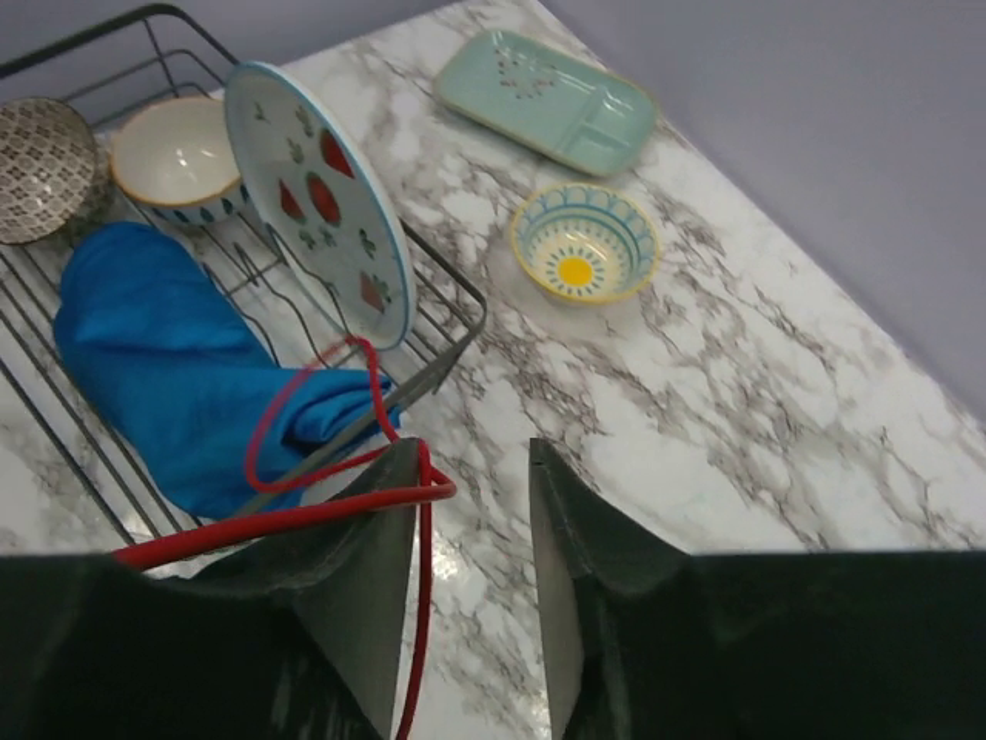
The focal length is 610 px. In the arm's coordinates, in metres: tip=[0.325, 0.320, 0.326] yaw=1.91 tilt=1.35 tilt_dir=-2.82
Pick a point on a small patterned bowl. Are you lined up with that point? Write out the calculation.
Small patterned bowl: pixel (587, 245)
Where the gripper would land if it went straight down: (442, 604)
Gap right in the image ≈ 0.120 m
Gap up in the image ≈ 0.304 m
Image right, in the arm's axes = (cos(yaw), sin(yaw)) = (cos(1.91), sin(1.91)) = (-0.333, 0.943)
Image up, in the arm's axes = (-sin(yaw), cos(yaw)) = (-0.943, -0.333)
Move = gap right * image right + gap up * image up = 0.120 * (-0.333, 0.943) + 0.304 * (-0.943, -0.333) = (-0.327, 0.012) m
New position = tip + move = (0.325, 0.320) + (-0.327, 0.012) = (-0.002, 0.332) m
Distance to move = sqrt((-0.327)^2 + 0.012^2) = 0.327 m
Lined up (within 0.02 m)? 0.327 >= 0.02, so no
